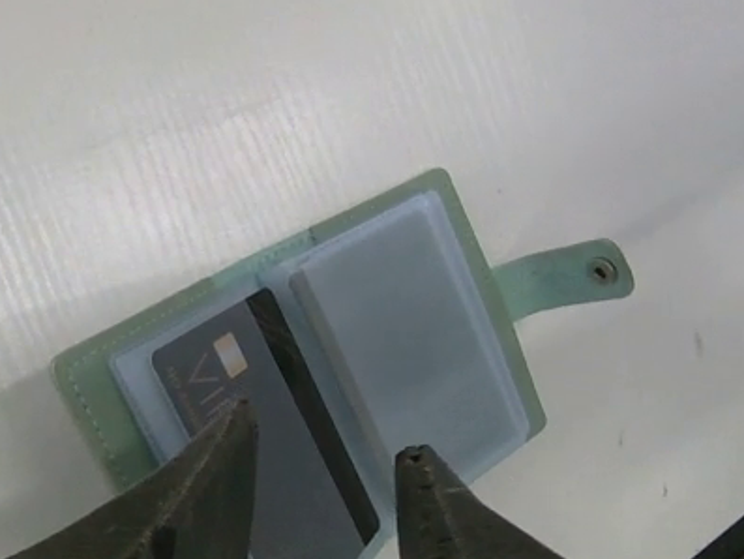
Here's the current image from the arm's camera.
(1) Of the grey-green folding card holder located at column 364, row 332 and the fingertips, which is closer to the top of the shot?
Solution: The grey-green folding card holder located at column 364, row 332.
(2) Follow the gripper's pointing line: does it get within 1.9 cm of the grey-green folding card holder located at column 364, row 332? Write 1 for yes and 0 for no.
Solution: 0
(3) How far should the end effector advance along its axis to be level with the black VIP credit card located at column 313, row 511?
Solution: Around 2.5 cm.
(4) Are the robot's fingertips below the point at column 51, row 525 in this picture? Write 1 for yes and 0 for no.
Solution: 0.
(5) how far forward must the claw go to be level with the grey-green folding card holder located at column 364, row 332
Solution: Around 7.6 cm.
